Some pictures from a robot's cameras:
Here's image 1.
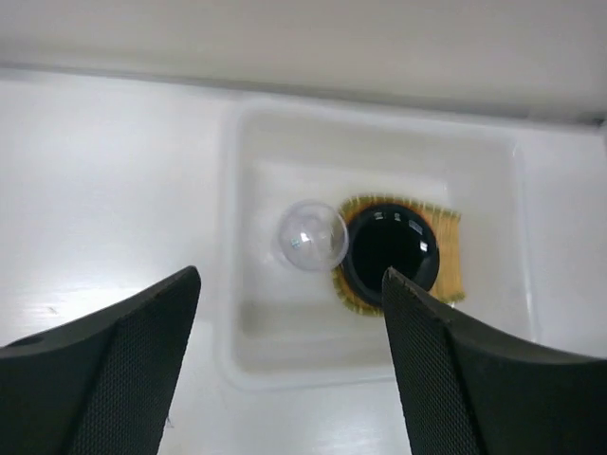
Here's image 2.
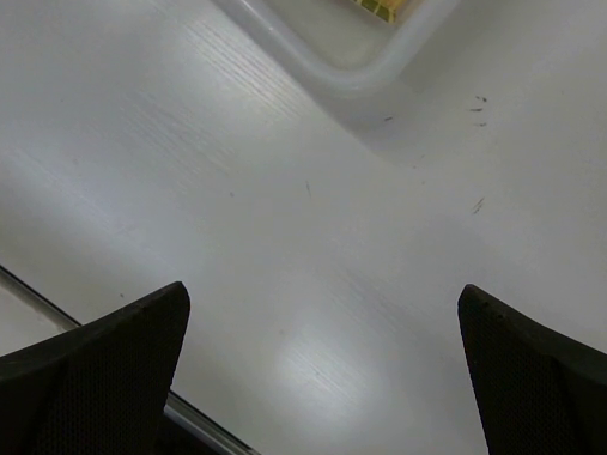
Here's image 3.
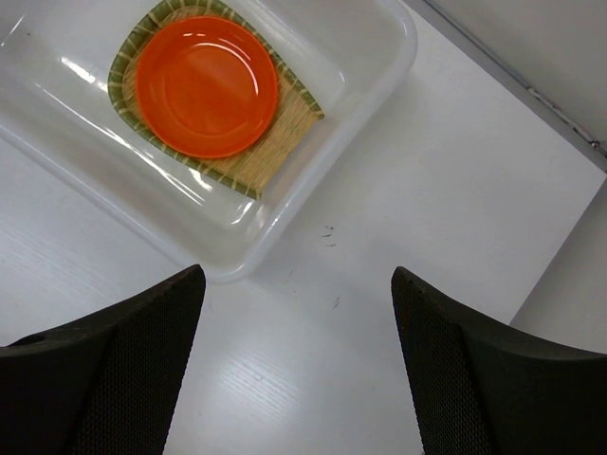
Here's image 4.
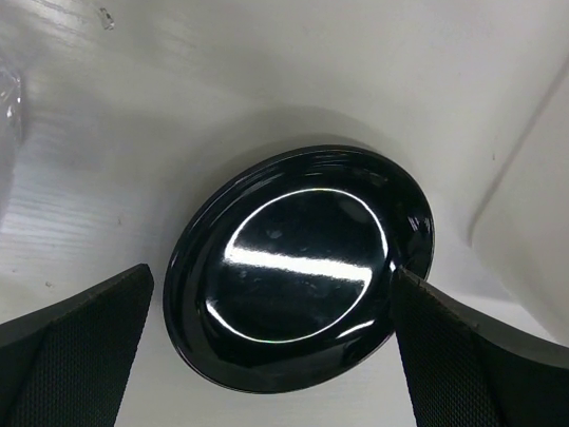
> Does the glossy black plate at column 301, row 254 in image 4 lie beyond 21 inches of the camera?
nope
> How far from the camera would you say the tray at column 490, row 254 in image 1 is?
about 20.7 inches
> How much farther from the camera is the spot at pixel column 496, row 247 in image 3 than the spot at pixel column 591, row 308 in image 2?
2.8 inches
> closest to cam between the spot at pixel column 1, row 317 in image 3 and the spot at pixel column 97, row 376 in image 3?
the spot at pixel column 97, row 376 in image 3
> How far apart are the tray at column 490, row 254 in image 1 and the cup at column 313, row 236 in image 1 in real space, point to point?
about 9.9 inches
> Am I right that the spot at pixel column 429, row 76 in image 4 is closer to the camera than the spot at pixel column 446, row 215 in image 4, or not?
yep
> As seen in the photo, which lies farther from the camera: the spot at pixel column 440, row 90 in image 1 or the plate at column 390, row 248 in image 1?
the spot at pixel column 440, row 90 in image 1
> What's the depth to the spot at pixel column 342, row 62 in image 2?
about 16.6 inches
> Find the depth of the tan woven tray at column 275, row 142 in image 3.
about 16.7 inches
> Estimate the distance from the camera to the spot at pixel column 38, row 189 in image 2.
about 18.1 inches
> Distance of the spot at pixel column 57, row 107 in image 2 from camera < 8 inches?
nope
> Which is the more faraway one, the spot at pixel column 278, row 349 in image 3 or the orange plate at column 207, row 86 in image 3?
the spot at pixel column 278, row 349 in image 3
